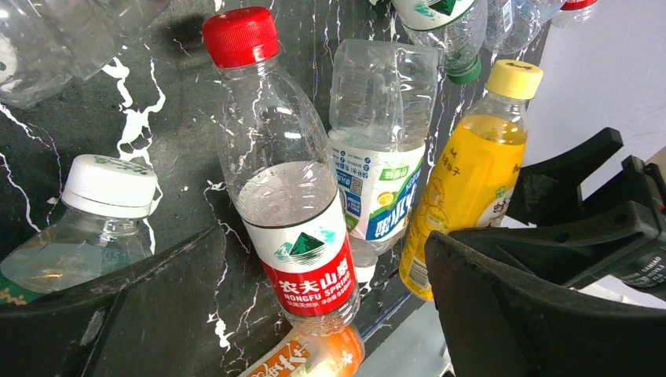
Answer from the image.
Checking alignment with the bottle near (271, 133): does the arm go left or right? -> left
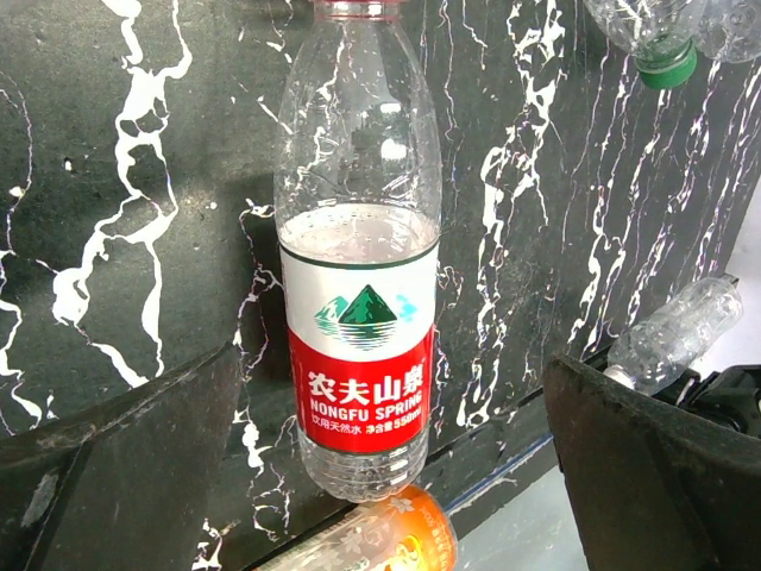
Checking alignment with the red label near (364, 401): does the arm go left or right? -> left
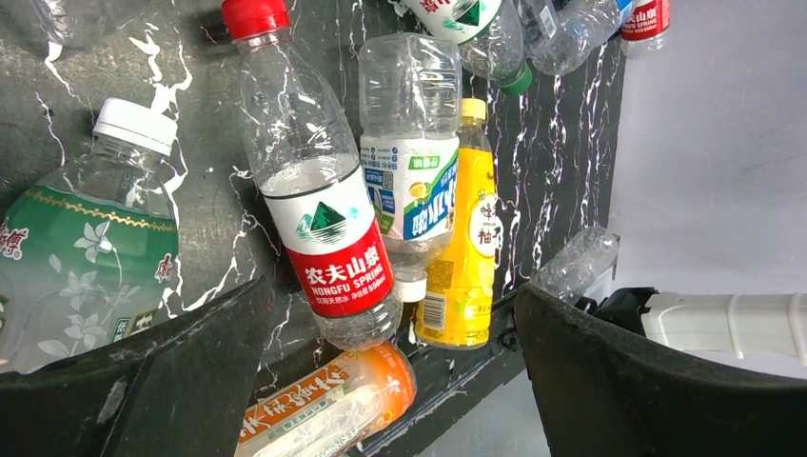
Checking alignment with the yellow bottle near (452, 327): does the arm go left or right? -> right
